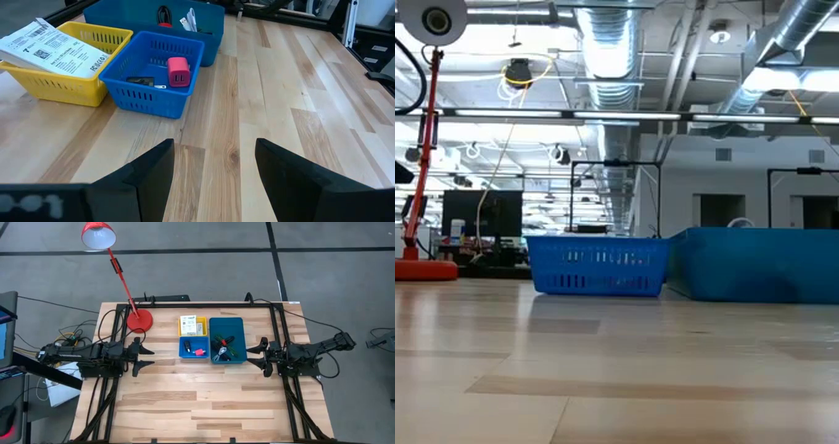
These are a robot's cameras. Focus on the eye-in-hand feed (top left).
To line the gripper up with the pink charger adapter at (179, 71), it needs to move 4.0 cm left.
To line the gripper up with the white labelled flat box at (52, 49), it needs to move 20.0 cm left.
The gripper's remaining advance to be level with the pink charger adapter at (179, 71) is 21.2 cm.
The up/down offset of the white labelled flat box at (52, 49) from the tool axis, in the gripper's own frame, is 4.5 cm up.
